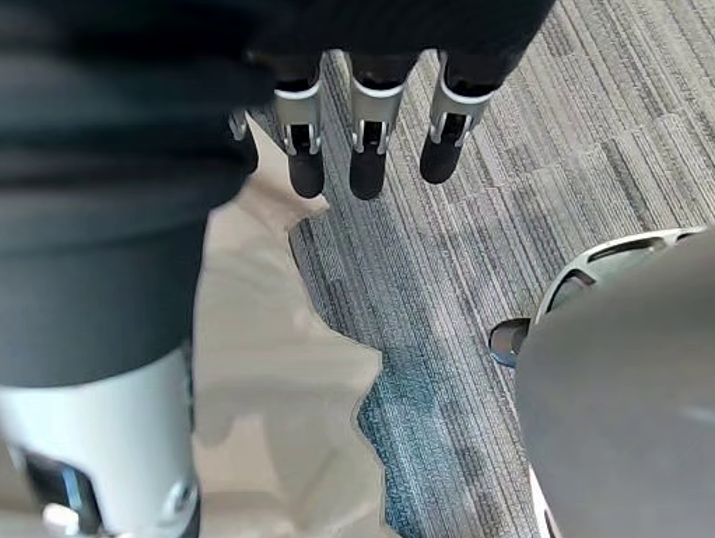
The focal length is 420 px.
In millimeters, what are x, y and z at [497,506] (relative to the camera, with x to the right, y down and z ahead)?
(174, 295, 515)

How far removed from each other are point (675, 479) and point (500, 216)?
0.491 meters

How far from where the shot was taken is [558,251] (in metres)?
0.552

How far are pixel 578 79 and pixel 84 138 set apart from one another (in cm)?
67.1

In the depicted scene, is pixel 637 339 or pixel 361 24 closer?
pixel 361 24

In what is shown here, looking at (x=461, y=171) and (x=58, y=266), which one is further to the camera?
(x=461, y=171)

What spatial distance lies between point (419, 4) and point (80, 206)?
59 mm

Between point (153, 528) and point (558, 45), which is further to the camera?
point (558, 45)

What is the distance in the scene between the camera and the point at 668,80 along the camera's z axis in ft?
1.835

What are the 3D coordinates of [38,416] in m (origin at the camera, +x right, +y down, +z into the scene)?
(-0.046, 0.021, 0.058)

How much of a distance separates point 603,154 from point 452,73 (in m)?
0.532

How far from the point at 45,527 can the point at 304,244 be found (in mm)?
524

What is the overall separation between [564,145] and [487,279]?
20.1cm

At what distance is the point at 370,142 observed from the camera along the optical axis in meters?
0.169

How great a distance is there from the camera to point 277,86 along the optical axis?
130 mm

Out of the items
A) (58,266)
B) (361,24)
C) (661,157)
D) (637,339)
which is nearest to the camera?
(58,266)

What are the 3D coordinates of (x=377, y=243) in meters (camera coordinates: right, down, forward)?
(0.027, -0.036, 0.610)

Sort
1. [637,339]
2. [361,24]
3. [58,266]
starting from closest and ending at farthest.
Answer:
[58,266], [361,24], [637,339]

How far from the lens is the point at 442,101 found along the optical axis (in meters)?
0.139

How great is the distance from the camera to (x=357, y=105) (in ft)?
0.500

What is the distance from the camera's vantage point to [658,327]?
12.7 centimetres

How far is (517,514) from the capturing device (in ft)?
1.673

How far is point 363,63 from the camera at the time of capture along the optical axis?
0.128m
